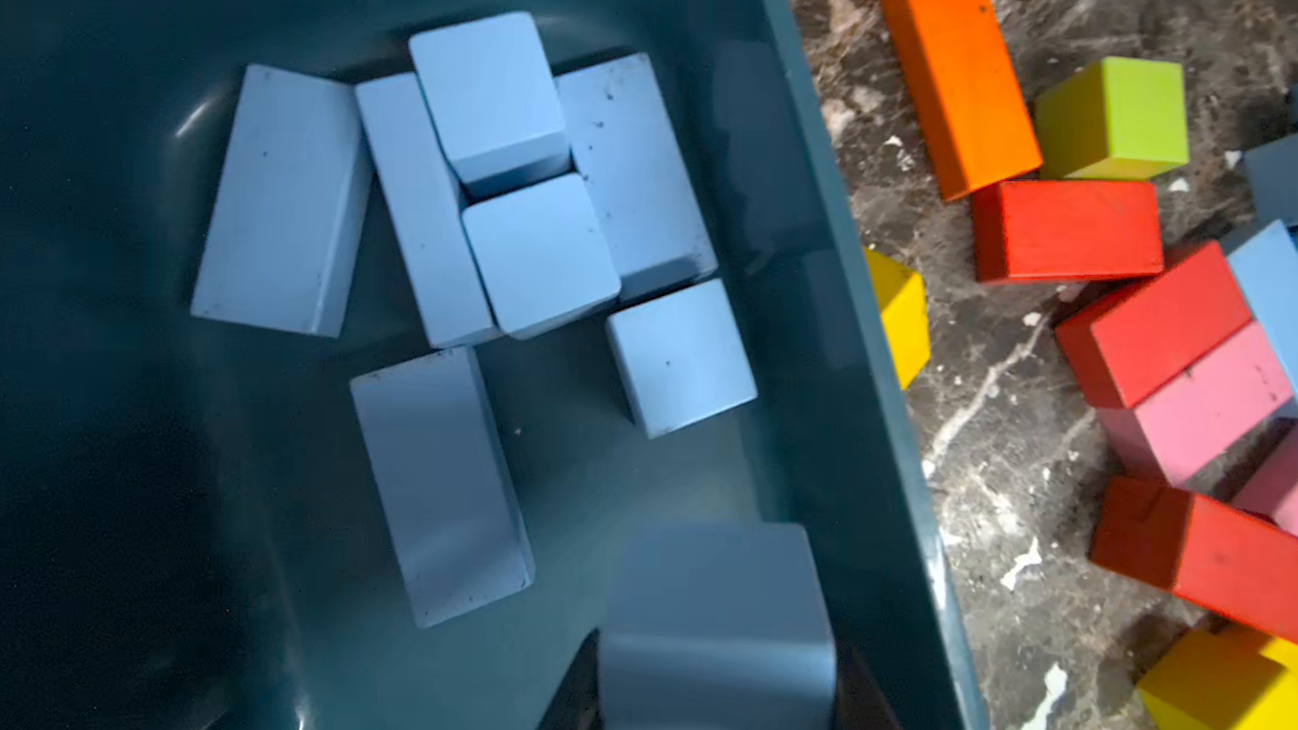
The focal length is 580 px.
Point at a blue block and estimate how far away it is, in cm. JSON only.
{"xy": [716, 630], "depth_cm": 7.3}
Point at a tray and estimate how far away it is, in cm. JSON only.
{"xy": [783, 98], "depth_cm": 11.9}
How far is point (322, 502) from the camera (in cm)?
15.0
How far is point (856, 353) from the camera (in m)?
0.118
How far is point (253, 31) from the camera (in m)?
0.144
